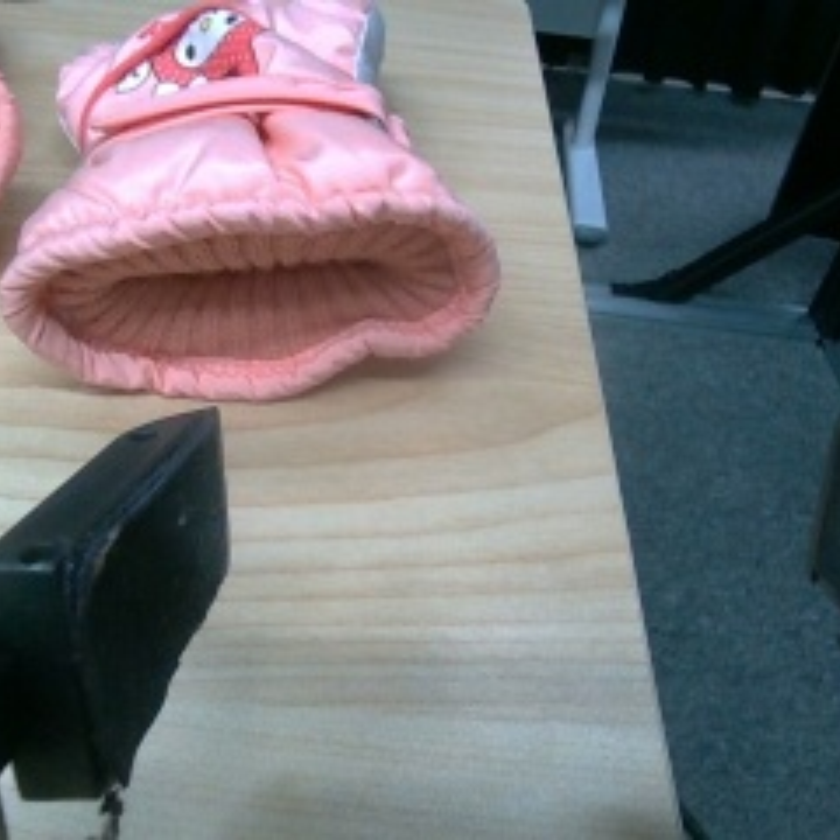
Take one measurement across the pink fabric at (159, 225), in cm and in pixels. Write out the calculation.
Physical size ≈ 8.0 cm
Endpoints: (7, 270), (410, 152)
Size in the image = √((410 − 7)² + (270 − 152)²) = 420 px
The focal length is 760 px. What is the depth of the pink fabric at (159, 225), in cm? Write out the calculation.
Depth = focal length × physical size / size in the image = 760 × 8.0 / 420 = 14.5 cm
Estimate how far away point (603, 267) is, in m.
1.34
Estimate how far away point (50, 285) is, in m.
0.14
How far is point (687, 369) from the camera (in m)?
1.17
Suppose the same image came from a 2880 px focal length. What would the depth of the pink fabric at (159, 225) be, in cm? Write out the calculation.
Depth = focal length × physical size / size in the image = 2880 × 8.0 / 420 = 54.9 cm
